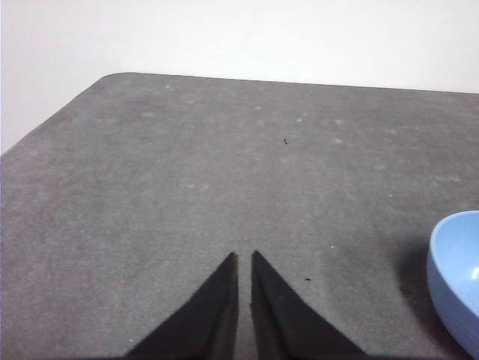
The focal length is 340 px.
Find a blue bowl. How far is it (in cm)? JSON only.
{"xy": [458, 277], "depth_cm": 26.4}
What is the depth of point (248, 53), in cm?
66.8
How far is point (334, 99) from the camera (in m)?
0.629
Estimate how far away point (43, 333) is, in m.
0.218
